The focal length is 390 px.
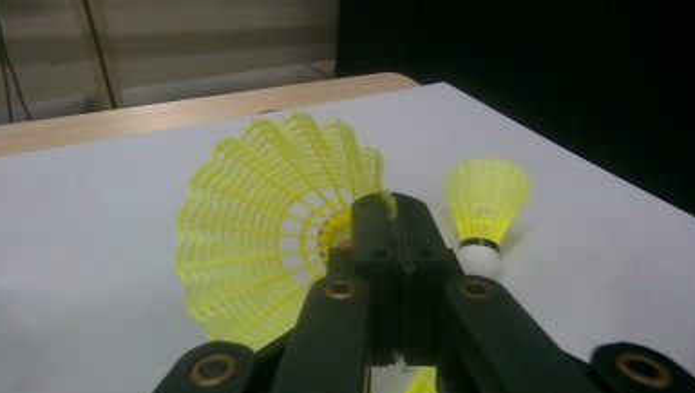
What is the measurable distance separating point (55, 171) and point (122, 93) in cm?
127.0

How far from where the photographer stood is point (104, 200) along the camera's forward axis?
289 millimetres

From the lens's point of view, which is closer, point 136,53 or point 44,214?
point 44,214

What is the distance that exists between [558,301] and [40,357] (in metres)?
0.30

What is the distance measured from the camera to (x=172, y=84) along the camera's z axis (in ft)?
4.87

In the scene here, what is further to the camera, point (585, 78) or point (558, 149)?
point (585, 78)

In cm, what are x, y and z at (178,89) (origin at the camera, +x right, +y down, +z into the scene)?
(-64.1, -40.4, 149.1)

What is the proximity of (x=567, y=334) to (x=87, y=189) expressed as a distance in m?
0.35

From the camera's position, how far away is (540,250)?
0.30 metres

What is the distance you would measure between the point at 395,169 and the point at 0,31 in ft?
4.43

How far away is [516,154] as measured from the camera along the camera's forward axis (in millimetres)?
412

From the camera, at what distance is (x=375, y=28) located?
3.604ft

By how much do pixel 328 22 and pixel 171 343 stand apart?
1.75 m

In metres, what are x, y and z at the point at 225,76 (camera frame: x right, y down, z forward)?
(-0.490, -0.480, 1.585)

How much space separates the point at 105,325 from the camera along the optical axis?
8.30 inches

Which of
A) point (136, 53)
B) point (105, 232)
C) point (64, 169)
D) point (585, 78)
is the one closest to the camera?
point (105, 232)

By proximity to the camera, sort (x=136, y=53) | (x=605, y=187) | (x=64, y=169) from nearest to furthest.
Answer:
(x=64, y=169) < (x=605, y=187) < (x=136, y=53)

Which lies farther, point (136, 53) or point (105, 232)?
point (136, 53)

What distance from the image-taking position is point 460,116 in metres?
0.47

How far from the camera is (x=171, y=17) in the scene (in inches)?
53.59

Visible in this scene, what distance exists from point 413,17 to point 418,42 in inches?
2.47

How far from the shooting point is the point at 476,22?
0.81 meters

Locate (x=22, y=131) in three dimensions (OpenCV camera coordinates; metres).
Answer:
(-0.320, -0.064, 0.386)
